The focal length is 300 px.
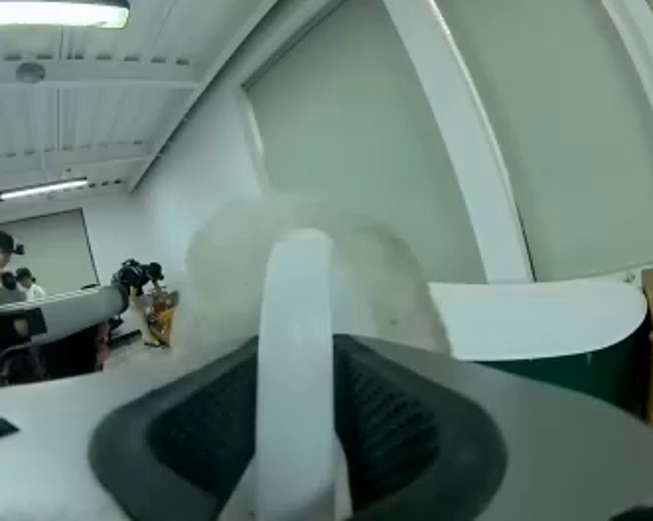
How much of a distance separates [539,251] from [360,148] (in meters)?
1.214

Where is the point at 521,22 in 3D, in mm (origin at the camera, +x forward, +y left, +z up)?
(984, -976, 1065)

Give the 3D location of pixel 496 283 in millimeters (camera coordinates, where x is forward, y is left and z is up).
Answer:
(1437, -853, -144)

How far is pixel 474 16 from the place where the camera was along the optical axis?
43.31 inches

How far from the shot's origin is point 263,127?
2.331m

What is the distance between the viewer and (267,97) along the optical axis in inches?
86.07

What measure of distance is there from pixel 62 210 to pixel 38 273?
3.488ft

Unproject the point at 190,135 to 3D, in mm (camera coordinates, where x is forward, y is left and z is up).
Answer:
(2888, 1525, 1336)

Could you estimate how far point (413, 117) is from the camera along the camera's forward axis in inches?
60.54

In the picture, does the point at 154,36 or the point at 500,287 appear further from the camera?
the point at 154,36

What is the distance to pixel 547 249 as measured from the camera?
1.346 meters

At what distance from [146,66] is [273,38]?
43.31 inches

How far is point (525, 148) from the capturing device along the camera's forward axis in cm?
123.9

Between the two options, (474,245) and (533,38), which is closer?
(533,38)

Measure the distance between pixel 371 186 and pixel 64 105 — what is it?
2.811 meters

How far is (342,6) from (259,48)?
2.388 ft

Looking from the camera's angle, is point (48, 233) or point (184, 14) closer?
point (184, 14)

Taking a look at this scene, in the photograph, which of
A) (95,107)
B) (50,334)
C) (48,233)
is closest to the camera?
(50,334)

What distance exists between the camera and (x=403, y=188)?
1749mm

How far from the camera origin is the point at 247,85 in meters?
2.292

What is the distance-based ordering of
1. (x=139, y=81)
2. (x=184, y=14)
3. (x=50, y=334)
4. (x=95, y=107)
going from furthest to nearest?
(x=95, y=107)
(x=139, y=81)
(x=184, y=14)
(x=50, y=334)

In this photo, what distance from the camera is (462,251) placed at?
65.21 inches

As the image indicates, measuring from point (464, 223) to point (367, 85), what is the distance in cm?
102.4
